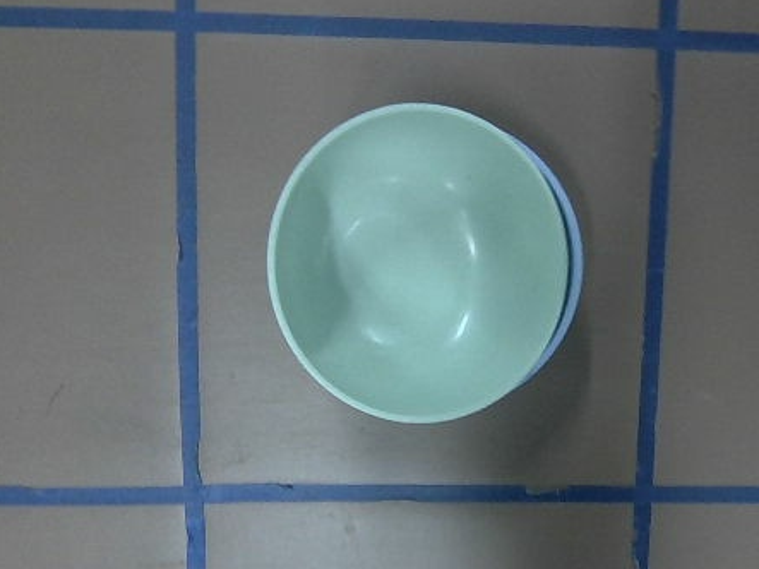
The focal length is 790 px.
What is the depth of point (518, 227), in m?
0.38
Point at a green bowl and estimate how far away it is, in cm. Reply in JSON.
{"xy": [418, 245], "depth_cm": 40.2}
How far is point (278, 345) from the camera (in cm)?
41.6
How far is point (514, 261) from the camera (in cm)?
39.2
